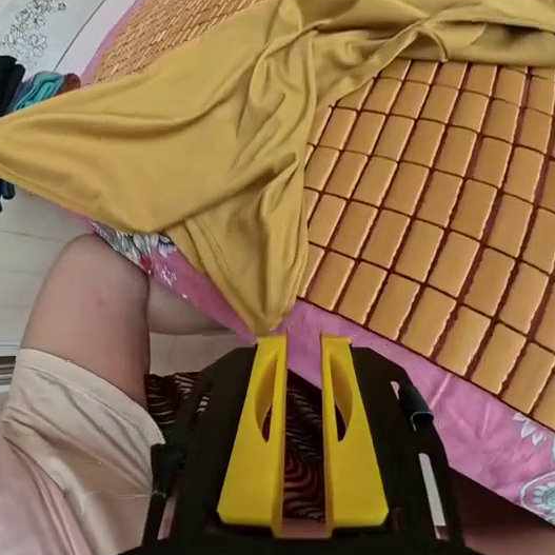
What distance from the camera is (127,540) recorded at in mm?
119

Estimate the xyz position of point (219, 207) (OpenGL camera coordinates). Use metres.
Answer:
(-0.046, 0.056, -0.234)

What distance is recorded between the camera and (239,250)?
219 millimetres

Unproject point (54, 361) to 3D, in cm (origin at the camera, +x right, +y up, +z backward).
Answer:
(-20.6, -6.5, -22.0)

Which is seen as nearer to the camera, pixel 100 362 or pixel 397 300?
pixel 397 300

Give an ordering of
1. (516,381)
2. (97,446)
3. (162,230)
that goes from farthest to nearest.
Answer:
(162,230) → (97,446) → (516,381)

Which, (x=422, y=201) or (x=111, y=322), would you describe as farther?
(x=111, y=322)

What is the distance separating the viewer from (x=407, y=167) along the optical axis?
0.196 meters

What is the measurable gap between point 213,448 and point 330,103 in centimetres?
25.8

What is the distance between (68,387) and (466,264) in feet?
1.076

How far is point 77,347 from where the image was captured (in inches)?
10.27

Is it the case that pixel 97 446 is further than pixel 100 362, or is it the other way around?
pixel 100 362

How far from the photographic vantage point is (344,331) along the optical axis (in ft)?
0.644

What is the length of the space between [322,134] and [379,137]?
0.047 m

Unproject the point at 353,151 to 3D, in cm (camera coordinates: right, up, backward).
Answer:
(5.6, 10.0, -21.8)

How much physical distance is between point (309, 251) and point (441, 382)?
0.130 m

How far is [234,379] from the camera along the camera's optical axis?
0.090 meters

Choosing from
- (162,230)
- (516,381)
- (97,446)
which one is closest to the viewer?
(516,381)

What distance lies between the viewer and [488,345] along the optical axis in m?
0.151

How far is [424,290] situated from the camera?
0.173 meters

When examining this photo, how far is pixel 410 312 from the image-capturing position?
175 mm

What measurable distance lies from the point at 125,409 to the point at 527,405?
31.7 cm

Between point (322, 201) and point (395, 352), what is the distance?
12.2 centimetres
